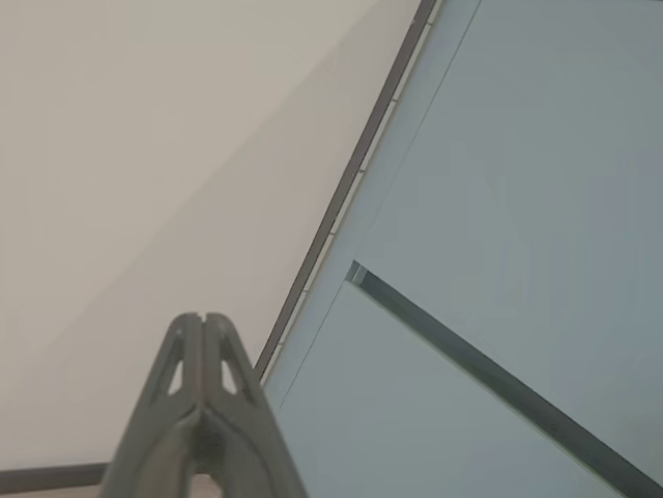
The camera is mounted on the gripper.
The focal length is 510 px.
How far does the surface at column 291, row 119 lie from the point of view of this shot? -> 0.655 metres
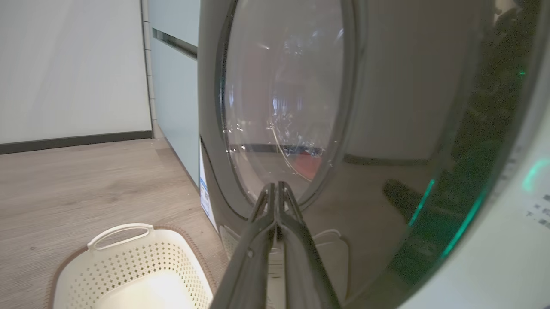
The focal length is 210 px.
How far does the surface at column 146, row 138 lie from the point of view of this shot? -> 1.050 metres
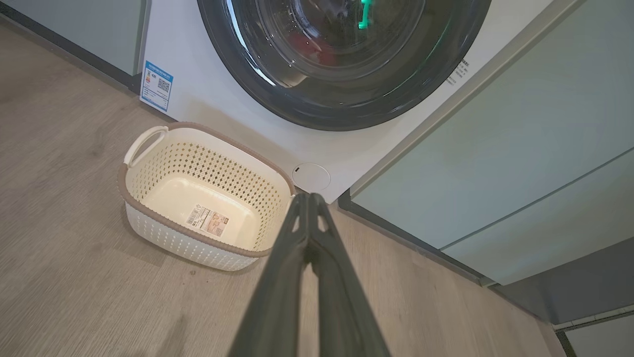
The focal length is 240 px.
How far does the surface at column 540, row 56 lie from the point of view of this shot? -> 0.425 metres
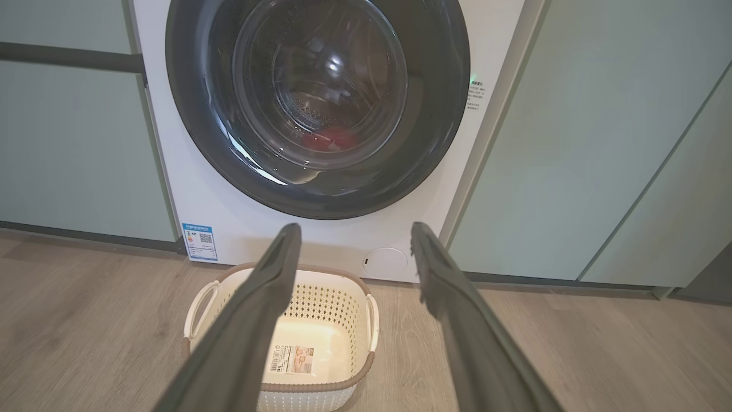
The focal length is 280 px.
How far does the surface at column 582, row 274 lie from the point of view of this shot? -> 0.765 metres
